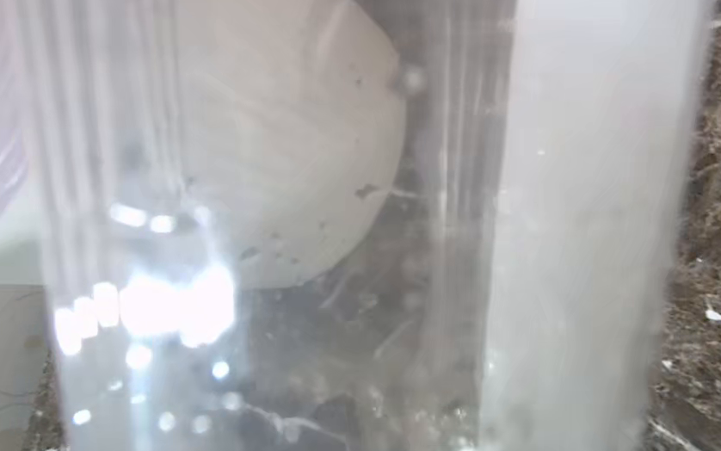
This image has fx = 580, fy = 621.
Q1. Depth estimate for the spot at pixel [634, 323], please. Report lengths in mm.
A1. 308mm.

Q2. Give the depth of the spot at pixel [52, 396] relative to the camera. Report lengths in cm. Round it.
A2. 59cm.

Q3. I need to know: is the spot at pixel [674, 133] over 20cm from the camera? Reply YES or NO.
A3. YES.

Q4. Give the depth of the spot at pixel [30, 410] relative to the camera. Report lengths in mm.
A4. 668mm.

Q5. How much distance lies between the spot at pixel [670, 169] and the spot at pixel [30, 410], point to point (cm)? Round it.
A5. 67cm.

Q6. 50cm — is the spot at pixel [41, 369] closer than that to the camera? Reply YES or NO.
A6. NO.

